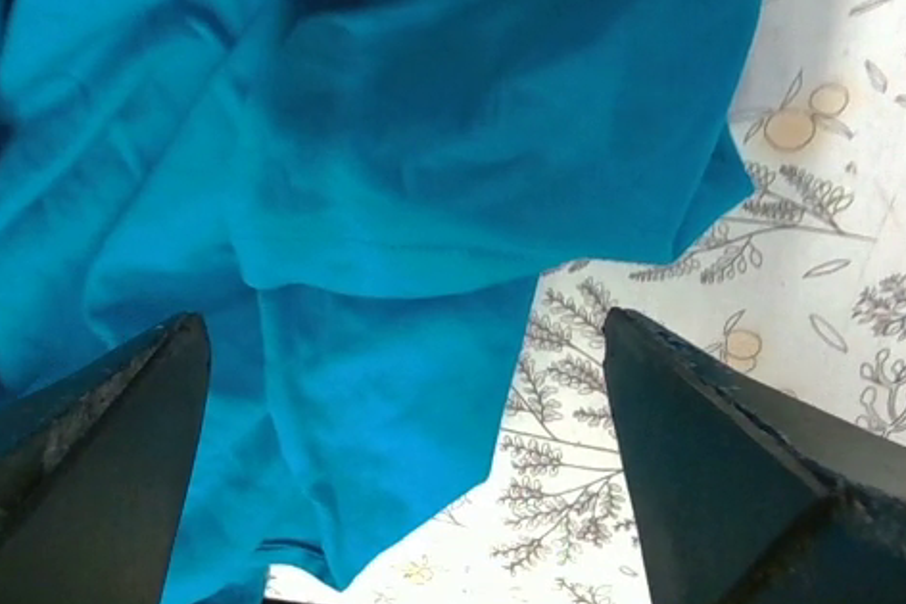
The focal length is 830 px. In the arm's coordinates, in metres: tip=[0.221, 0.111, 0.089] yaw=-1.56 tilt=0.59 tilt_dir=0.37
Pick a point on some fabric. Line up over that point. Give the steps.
Fabric: at (154, 31)
Going straight down, the gripper lands at: (449, 245)
Error right in the image ≈ -0.089 m
Error up in the image ≈ 0.043 m
Image right, in the arm's axes = (cos(yaw), sin(yaw)) = (cos(-1.56), sin(-1.56)) = (0.011, -1.000)
Image up, in the arm's axes = (-sin(yaw), cos(yaw)) = (1.000, 0.011)
Move = error right * image right + error up * image up = -0.089 * (0.011, -1.000) + 0.043 * (1.000, 0.011) = (0.042, 0.089) m
New position = tip + move = (0.221, 0.111) + (0.042, 0.089) = (0.263, 0.200) m
Distance to move = sqrt(0.042^2 + 0.089^2) = 0.098 m
Lined up already (within 0.02 m)? 0.098 >= 0.02, so no
